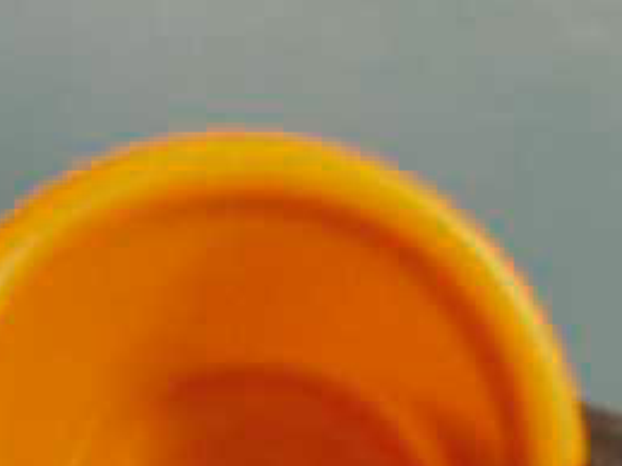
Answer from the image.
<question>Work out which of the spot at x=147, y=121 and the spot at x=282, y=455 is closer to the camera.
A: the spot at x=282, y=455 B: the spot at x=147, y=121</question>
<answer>A: the spot at x=282, y=455</answer>
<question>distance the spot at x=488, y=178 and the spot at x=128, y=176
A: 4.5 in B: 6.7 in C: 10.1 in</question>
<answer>A: 4.5 in</answer>
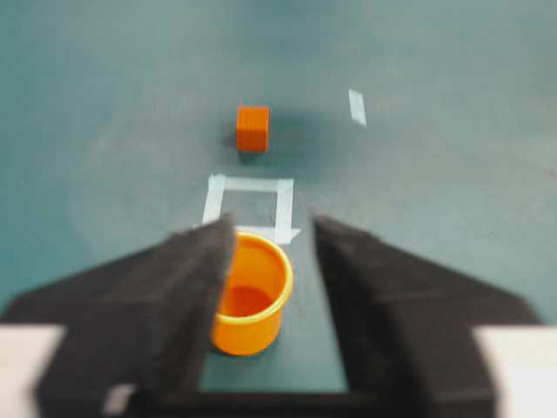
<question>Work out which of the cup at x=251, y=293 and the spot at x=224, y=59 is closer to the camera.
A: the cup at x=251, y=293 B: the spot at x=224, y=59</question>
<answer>A: the cup at x=251, y=293</answer>
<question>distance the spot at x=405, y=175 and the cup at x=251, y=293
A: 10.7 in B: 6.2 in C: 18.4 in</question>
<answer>B: 6.2 in</answer>
